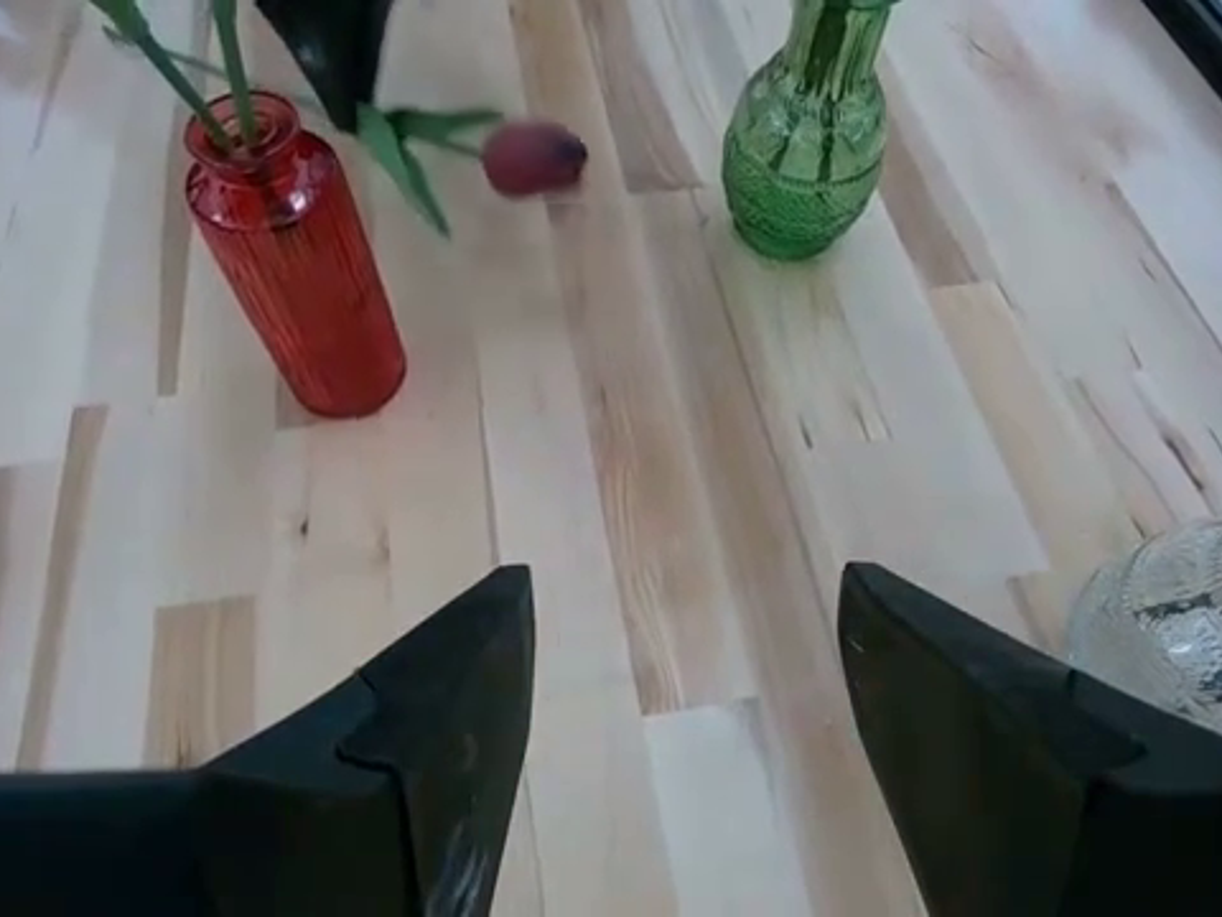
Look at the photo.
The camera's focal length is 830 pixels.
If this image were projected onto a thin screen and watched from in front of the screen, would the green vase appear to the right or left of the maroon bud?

Right.

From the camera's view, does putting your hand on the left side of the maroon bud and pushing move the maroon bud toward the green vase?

Yes.

